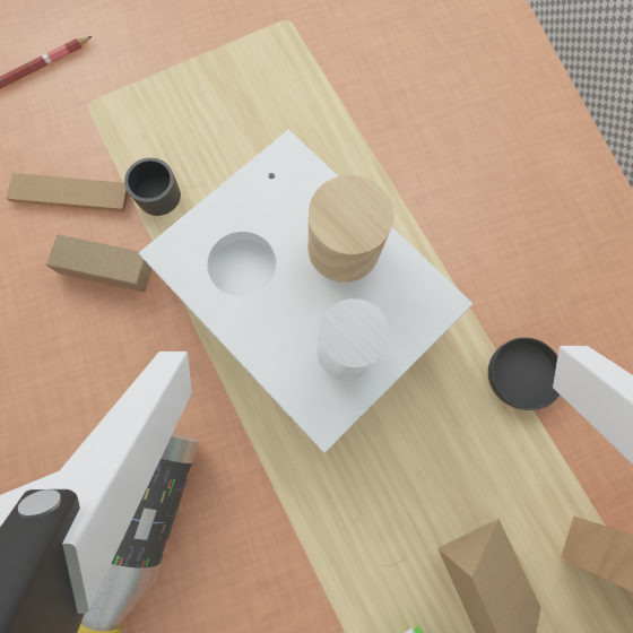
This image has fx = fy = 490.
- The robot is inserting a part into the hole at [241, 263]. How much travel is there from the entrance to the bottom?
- 0.016 metres
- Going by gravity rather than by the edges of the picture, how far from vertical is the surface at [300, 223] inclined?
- 90 deg
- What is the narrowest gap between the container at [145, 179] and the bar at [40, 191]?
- 0.007 metres
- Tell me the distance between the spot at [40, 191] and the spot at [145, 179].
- 0.087 metres
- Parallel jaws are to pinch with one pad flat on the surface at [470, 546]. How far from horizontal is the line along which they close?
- 0 deg
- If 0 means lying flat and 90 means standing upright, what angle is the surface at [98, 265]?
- 0 deg
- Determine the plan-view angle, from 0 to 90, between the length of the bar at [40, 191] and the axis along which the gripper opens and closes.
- 6 deg
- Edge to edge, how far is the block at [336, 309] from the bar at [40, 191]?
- 0.072 metres
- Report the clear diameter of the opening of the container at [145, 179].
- 0.033 metres
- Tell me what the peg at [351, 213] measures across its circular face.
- 0.050 metres
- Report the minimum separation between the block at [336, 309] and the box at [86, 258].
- 0.014 metres
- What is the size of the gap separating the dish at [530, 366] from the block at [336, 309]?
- 0.042 metres
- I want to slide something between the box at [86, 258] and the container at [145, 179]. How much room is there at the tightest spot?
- 0.038 metres
